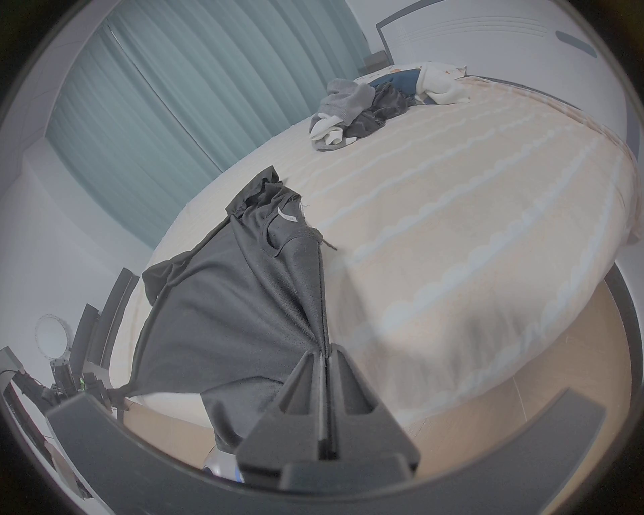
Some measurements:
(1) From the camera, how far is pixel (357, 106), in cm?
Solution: 31.9 cm
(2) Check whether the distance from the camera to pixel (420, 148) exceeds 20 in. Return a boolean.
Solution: False
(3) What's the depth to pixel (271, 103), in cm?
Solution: 111.0 cm
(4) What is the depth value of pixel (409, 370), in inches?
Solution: 4.0 in
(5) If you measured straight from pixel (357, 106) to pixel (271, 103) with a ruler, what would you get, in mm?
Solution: 1316 mm
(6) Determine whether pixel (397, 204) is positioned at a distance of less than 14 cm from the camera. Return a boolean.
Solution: False
